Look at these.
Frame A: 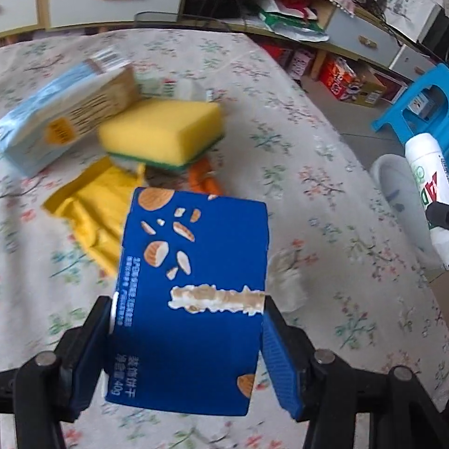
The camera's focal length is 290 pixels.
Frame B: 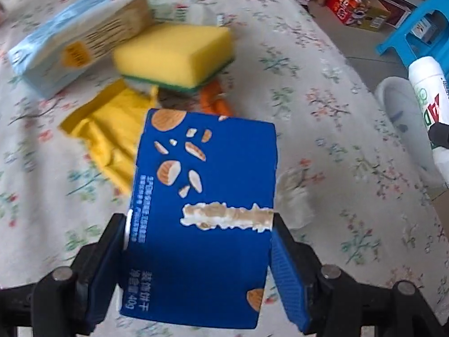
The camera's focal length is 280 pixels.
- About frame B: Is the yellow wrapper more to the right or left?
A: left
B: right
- A
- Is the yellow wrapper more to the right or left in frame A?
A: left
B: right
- A
